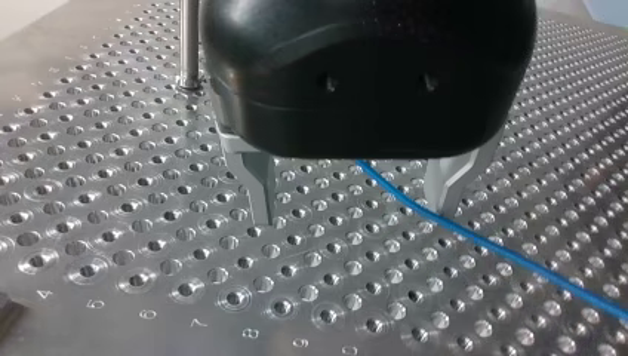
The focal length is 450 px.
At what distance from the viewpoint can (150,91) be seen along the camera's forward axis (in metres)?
0.303

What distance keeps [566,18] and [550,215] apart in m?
0.557

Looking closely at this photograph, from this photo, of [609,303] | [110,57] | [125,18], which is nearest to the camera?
[609,303]

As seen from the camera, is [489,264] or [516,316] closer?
[516,316]

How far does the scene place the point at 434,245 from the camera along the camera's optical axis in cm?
23.9

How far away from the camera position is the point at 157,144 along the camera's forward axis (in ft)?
0.844

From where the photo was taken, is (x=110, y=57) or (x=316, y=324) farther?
(x=110, y=57)

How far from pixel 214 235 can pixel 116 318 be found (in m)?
0.057

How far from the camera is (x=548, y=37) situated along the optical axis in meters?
0.592

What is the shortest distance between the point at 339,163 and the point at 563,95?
0.289 metres

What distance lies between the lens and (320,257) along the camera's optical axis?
21.6cm

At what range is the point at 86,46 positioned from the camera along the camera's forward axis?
32.8 centimetres

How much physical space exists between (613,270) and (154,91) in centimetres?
30.1

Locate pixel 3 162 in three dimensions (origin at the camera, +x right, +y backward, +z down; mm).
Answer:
(-155, -222, -15)

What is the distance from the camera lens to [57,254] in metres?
0.188

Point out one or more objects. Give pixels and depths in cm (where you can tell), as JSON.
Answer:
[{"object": "blue cable", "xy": [519, 257]}, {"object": "table", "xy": [111, 223], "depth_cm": 20.6}]

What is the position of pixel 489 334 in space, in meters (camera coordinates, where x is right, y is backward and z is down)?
(0.076, -0.201, 0.063)

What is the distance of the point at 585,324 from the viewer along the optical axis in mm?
218
